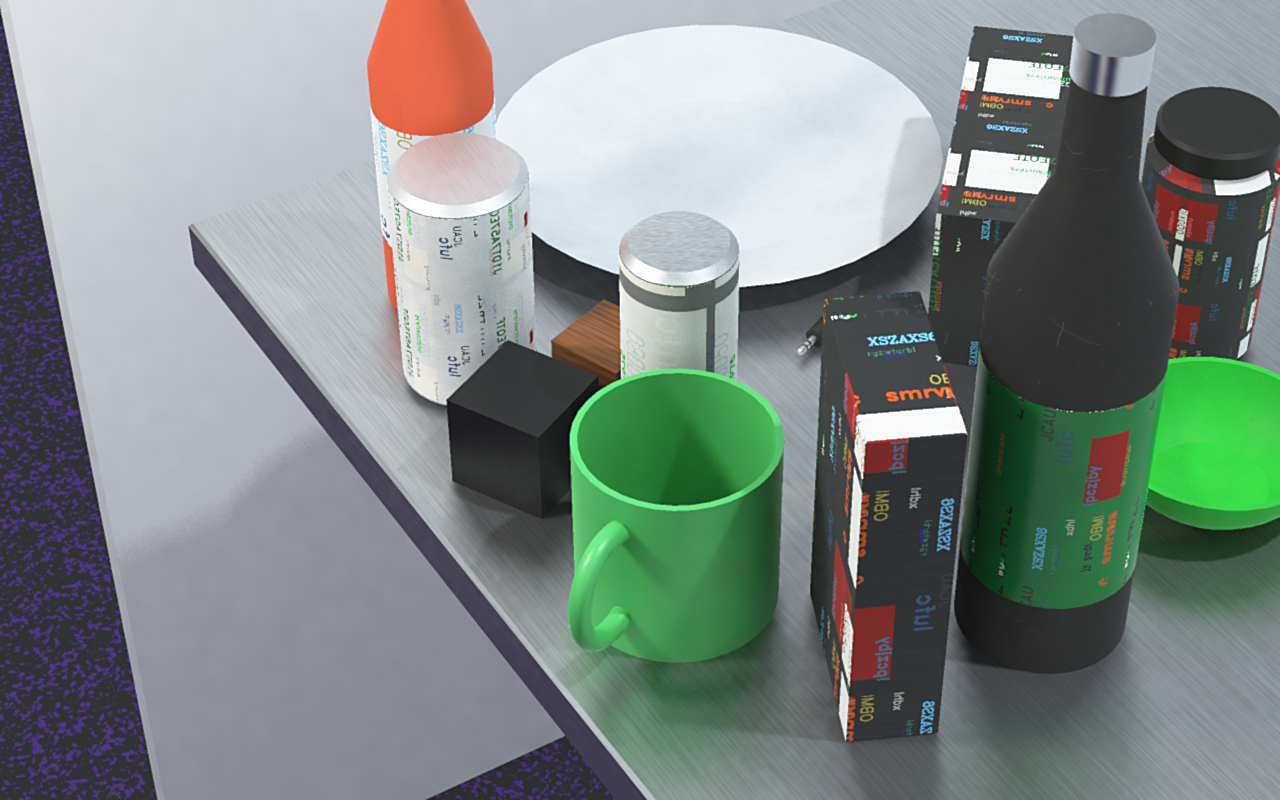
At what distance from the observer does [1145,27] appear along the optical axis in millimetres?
954

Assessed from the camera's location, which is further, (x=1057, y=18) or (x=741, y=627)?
(x=1057, y=18)

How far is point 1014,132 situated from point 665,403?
0.252 m

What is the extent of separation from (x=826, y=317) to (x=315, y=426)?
33.14 inches

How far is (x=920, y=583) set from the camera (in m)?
1.031

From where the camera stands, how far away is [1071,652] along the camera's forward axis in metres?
1.110

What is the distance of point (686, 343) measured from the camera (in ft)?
3.729

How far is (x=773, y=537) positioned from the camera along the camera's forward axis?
1.112 metres

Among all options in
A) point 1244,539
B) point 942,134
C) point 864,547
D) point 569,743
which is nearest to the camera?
point 864,547

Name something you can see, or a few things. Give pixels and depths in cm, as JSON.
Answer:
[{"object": "can", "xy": [460, 257], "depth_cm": 118.9}, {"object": "bottle", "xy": [1070, 381], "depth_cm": 101.0}]

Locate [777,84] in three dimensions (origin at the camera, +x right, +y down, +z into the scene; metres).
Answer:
(0.077, -0.177, 1.449)

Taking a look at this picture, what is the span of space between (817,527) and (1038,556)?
9.9 centimetres

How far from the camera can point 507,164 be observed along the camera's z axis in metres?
1.199

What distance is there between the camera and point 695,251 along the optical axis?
1.127m

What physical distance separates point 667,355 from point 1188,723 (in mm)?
275

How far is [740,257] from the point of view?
1.331 meters

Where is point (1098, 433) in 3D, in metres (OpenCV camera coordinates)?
(0.183, 0.013, 1.027)

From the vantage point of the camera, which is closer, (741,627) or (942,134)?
(741,627)
